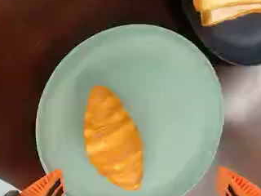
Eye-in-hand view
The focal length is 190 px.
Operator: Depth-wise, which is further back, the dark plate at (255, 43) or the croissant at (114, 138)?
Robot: the dark plate
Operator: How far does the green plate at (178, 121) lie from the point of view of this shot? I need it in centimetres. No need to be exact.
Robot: 28 cm
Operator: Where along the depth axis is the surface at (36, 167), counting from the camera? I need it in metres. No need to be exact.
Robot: 0.23 m
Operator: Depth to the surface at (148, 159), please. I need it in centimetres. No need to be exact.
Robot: 27 cm
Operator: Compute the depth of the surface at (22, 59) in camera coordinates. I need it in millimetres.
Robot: 219 mm
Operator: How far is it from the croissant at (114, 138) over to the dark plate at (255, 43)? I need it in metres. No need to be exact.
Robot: 0.26 m
